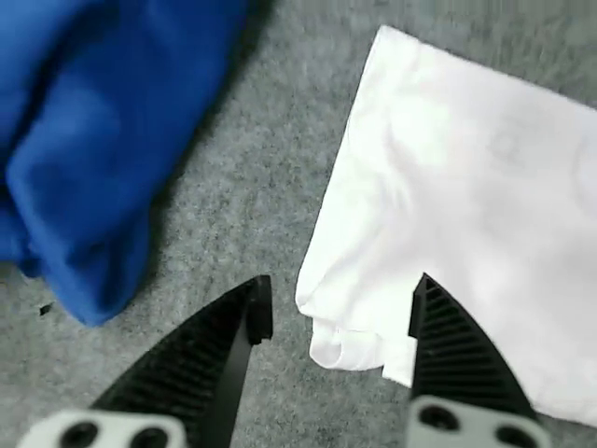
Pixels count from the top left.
Prompt: Quick one: depth of the white shirt at pixel (466,214)?
a: 46.2cm
b: 30.1cm
c: 19.6cm
Response: c

Prompt: Of the blue shirt at pixel (94,139) and the spot at pixel (576,130), which is a longer way from the camera?
a: the spot at pixel (576,130)
b: the blue shirt at pixel (94,139)
Response: a

Prompt: distance from camera to the spot at pixel (228,392)?
a: 47.2cm
b: 9.3cm
c: 27.5cm
d: 16.0cm
Response: b

Prompt: What depth does the camera see the spot at pixel (544,213) at?
a: 9.4cm
b: 19.4cm
Response: b

Prompt: Tell me how far into the scene the spot at pixel (451,31) sits, measured from the camera.
a: 39.7cm
b: 175.2cm
c: 83.4cm
d: 18.9cm
Response: d

Prompt: What distance separates the spot at pixel (441,177) from the camera?
a: 10.9cm
b: 19.4cm
Response: b

